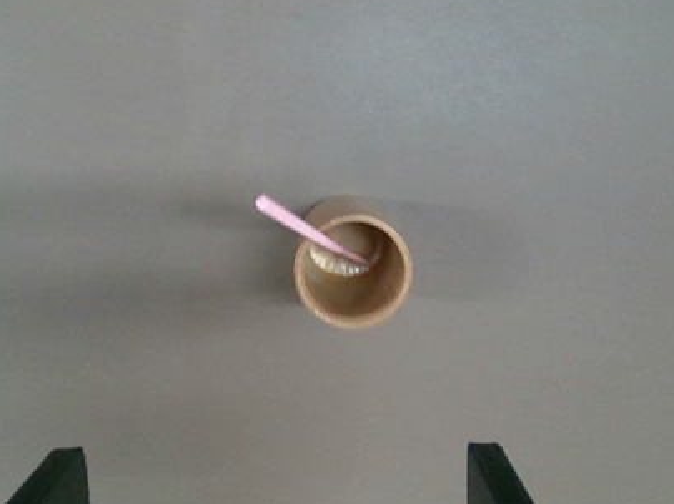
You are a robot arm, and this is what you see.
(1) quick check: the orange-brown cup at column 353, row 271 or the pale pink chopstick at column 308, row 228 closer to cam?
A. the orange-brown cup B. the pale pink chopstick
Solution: B
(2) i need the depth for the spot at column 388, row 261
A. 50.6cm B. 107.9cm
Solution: A
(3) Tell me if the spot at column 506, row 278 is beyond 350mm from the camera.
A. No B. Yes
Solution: B
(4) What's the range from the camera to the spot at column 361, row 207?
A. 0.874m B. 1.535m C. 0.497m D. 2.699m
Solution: C
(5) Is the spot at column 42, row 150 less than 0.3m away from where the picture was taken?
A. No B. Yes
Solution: A
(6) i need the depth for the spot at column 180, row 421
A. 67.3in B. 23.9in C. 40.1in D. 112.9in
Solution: B
